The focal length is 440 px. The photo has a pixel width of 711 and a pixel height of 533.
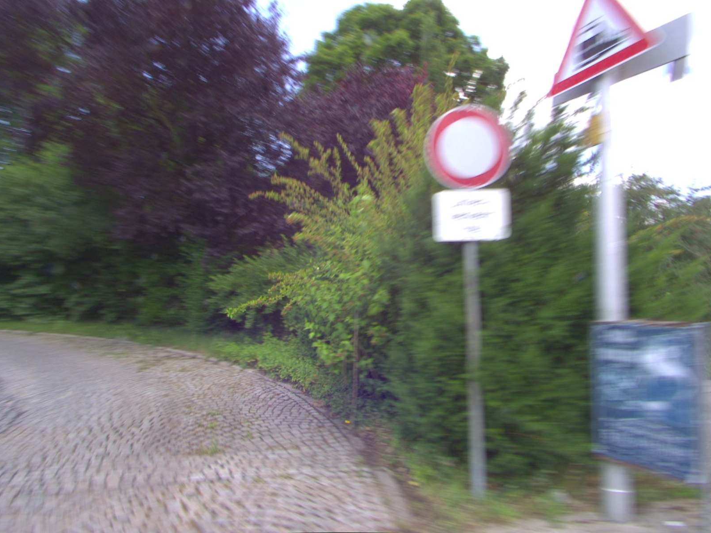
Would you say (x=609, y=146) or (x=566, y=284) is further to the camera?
(x=566, y=284)

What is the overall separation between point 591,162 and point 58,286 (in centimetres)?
1607

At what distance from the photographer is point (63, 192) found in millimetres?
11678

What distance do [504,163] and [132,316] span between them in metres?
14.0

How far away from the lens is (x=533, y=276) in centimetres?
336

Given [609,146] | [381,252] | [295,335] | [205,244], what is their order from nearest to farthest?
1. [609,146]
2. [381,252]
3. [295,335]
4. [205,244]

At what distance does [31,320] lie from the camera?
1349 centimetres

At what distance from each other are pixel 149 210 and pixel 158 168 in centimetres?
108

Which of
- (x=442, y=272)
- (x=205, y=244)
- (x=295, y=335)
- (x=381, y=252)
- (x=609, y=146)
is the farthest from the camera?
(x=205, y=244)

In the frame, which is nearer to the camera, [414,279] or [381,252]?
[414,279]

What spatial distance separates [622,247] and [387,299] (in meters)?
2.02

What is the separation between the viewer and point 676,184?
28.9ft

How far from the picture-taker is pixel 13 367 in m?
7.48

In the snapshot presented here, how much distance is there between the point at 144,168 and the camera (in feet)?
42.4

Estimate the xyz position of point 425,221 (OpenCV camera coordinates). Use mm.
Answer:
(577, -355, 3614)

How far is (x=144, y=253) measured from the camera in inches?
511

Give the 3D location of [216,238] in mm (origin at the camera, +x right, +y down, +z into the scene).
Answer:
(-3601, -703, 11187)

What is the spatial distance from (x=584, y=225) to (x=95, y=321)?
14.3 m

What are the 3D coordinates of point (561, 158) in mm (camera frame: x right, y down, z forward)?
(1620, -816, 3507)

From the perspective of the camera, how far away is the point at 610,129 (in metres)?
3.02

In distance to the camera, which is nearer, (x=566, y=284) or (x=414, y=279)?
(x=566, y=284)

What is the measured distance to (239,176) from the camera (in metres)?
11.9

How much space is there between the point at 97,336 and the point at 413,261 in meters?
11.4
